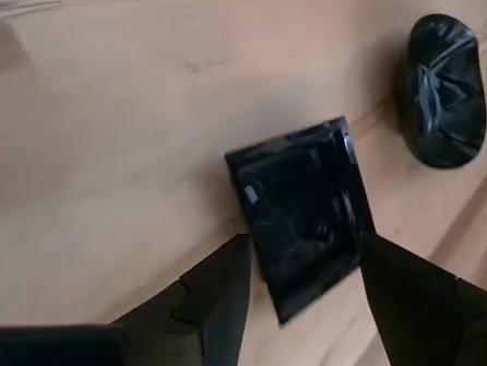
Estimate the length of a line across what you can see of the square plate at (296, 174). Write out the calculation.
Actual span ≈ 6.1 cm
Edge pixels: (284, 136), (333, 286)
Span in the image = √((333 − 284)² + (286 − 136)²) = 158 px
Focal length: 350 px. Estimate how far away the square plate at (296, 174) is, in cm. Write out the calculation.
Distance = focal length × actual span ÷ span in the image = 350 × 6.1 ÷ 158 = 13.5 cm
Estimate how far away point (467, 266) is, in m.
0.247
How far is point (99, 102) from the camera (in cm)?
10.6
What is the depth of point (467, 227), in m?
0.251
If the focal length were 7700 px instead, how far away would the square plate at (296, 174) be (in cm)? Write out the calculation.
Distance = focal length × actual span ÷ span in the image = 7700 × 6.1 ÷ 158 = 297.3 cm
